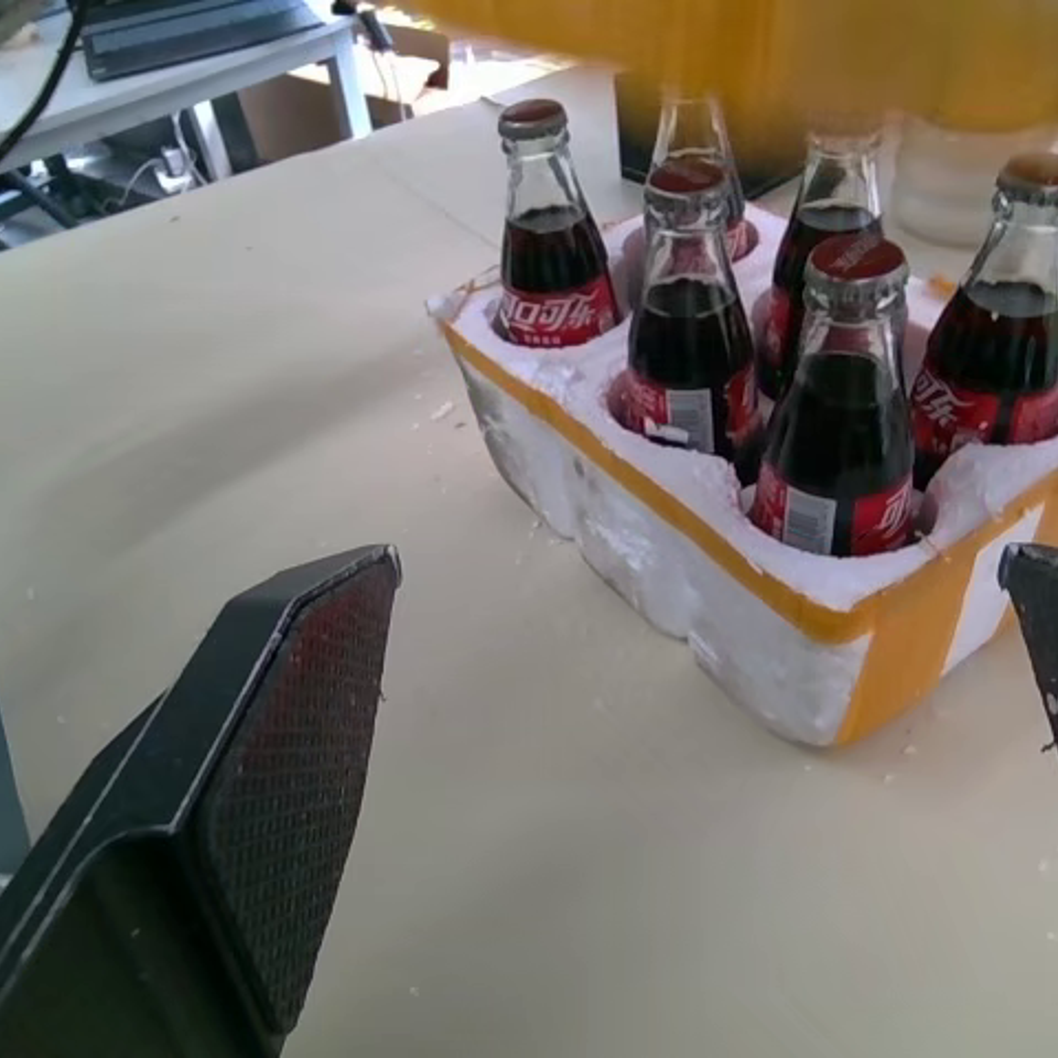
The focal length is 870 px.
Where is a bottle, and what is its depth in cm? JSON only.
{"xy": [990, 386], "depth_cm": 29.4}
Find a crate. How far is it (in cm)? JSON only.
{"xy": [823, 644], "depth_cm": 26.4}
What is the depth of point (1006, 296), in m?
0.28
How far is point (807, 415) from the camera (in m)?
0.26
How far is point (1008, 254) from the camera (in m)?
0.27
